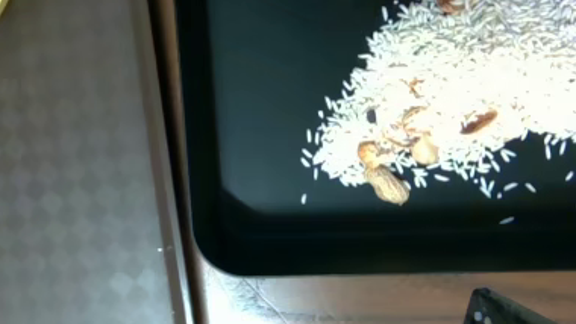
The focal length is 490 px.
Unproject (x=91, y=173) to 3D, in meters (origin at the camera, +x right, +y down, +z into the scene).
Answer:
(-0.114, 0.007, 0.273)

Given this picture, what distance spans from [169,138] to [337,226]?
105mm

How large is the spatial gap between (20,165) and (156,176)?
85 millimetres

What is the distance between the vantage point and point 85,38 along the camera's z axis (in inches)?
10.43

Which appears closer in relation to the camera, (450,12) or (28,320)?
(450,12)

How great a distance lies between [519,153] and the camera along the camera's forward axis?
27.0 centimetres

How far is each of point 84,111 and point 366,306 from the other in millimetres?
194

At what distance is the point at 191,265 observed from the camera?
0.920 feet

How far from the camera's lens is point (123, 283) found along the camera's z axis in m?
0.281

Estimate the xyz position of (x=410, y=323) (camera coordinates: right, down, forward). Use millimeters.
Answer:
(65, 88, 284)

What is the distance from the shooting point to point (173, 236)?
10.87 inches

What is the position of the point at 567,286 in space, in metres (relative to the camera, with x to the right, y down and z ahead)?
(0.143, 0.065, 0.280)

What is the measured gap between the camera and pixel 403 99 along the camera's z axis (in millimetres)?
266

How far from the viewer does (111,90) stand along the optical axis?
0.880 feet

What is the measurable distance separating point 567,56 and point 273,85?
14.4 cm

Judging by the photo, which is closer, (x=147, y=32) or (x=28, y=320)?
(x=147, y=32)

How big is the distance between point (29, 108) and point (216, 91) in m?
0.112

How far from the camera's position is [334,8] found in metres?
0.263

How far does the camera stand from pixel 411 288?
0.281 metres

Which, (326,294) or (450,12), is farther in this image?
(326,294)

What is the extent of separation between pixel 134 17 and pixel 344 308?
0.658 feet
